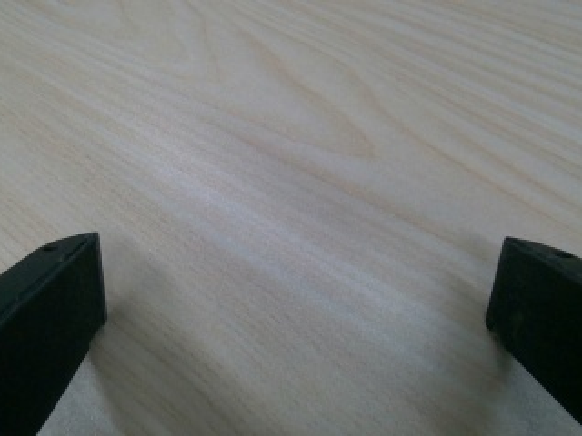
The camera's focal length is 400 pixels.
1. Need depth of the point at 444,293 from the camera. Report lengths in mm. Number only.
103
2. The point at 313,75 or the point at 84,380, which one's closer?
point at 84,380
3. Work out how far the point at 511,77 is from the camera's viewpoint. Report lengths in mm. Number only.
141
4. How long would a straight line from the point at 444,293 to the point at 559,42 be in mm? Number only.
110
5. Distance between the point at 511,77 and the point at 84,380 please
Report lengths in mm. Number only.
159
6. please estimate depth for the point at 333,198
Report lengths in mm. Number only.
114
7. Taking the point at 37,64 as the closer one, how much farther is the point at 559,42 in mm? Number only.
21
